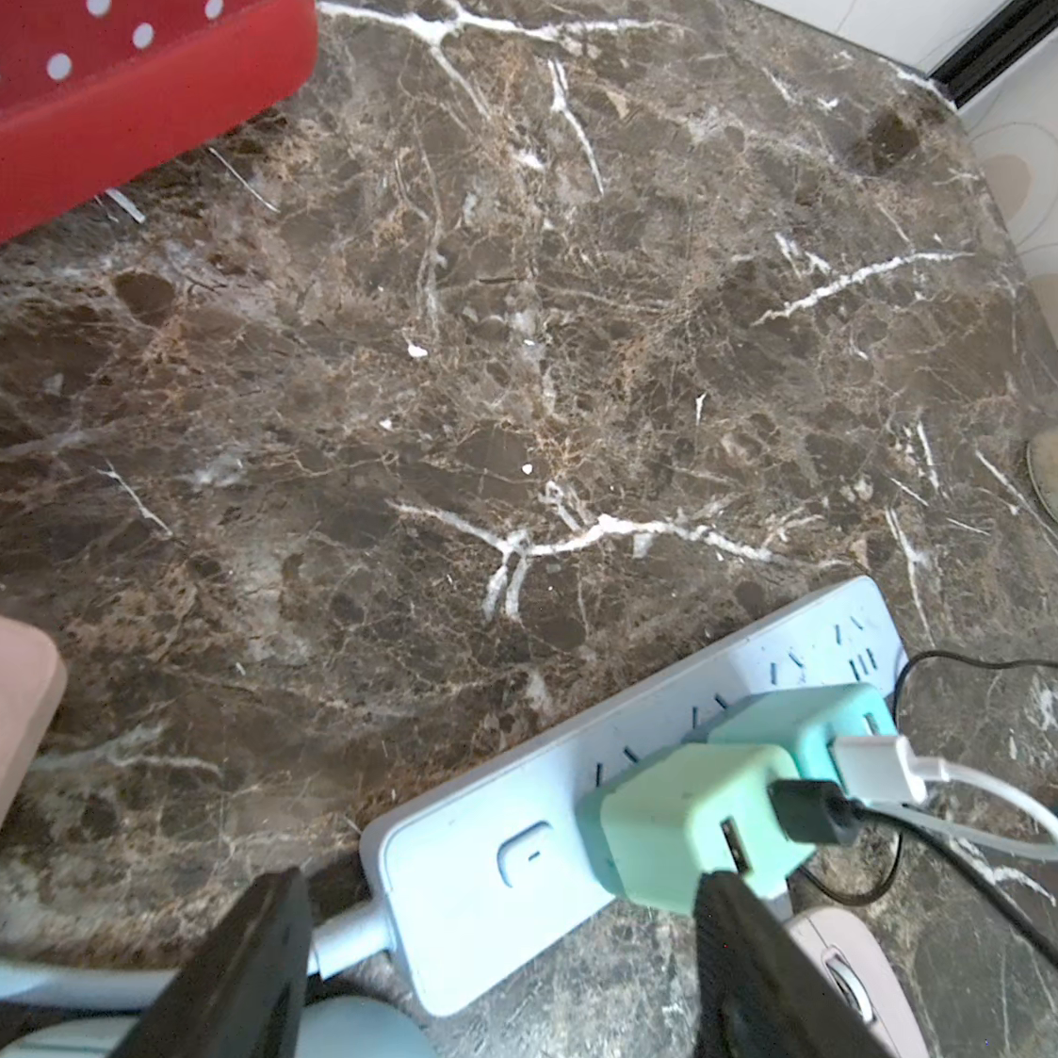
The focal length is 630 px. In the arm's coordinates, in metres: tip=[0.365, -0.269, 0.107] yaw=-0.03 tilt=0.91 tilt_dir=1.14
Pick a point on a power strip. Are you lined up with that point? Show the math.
Power strip: at (481, 880)
Where the gripper would land if it went straight down: (364, 861)
Offset right in the picture ≈ 0.030 m
Offset up in the picture ≈ -0.005 m
Picture right, in the arm's axes = (cos(yaw), sin(yaw)) = (cos(-0.03), sin(-0.03)) = (1.000, -0.030)
Picture up, in the arm's axes = (-sin(yaw), cos(yaw)) = (0.030, 1.000)
Move = offset right * picture right + offset up * picture up = 0.030 * (1.000, -0.030) + (-0.005) * (0.030, 1.000) = (0.030, -0.006) m
Target = tip + move = (0.365, -0.269) + (0.030, -0.006) = (0.395, -0.275) m
Length of the move = sqrt(0.030^2 + (-0.006)^2) = 0.031 m
Lined up (within 0.02 m)? 0.031 >= 0.02, so no
